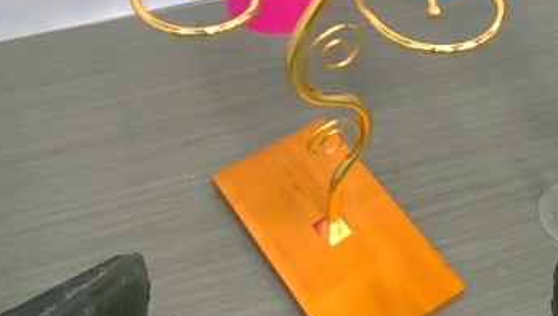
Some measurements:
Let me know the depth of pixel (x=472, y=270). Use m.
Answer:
The camera is separated from pixel (x=472, y=270) by 0.574 meters.
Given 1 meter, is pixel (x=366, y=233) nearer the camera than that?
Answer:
Yep
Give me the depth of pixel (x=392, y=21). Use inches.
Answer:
Seen from the camera, pixel (x=392, y=21) lies at a depth of 29.8 inches.
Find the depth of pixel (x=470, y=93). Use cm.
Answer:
The z-distance from the camera to pixel (x=470, y=93) is 68.9 centimeters.
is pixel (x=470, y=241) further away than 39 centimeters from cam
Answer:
Yep
